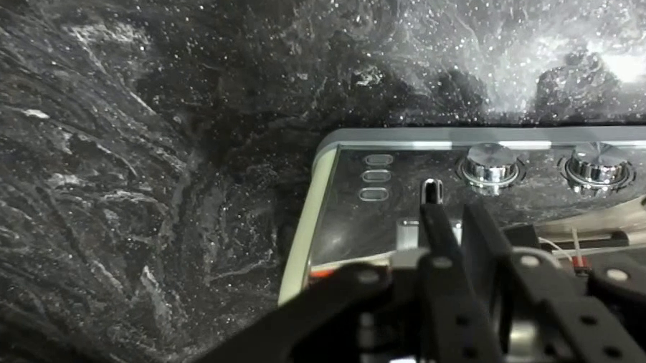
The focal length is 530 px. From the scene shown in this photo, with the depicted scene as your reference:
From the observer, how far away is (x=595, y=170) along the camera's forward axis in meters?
0.280

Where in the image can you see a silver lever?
[406, 236]

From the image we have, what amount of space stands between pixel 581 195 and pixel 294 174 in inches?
7.25

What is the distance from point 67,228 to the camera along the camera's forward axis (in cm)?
43.5

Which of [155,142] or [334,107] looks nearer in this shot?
[334,107]

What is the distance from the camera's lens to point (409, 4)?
29.8 cm

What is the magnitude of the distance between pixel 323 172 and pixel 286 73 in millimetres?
72

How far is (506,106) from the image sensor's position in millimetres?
324

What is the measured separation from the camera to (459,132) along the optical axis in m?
0.319

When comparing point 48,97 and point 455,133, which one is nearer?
point 455,133

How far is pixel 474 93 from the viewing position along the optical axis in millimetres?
322

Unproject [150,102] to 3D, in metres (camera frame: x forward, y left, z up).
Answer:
(0.357, 0.113, 0.053)

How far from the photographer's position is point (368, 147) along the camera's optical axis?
316 mm

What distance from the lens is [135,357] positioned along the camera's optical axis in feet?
1.703

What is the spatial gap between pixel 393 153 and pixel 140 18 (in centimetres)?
17.5

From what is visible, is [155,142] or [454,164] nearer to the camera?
[454,164]

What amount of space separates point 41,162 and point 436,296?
0.379 m

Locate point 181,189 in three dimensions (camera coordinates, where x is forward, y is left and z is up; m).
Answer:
(0.392, 0.103, -0.006)
